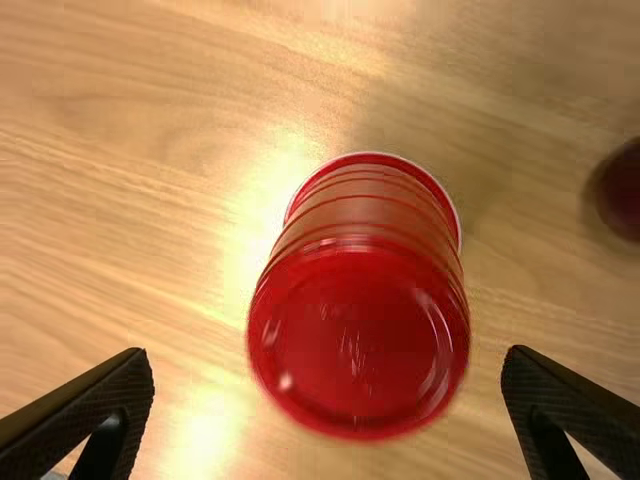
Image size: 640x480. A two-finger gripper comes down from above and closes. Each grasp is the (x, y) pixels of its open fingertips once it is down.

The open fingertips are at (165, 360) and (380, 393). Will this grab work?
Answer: No

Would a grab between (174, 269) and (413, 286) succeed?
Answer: No

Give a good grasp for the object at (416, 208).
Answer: [[242, 272], [490, 308]]

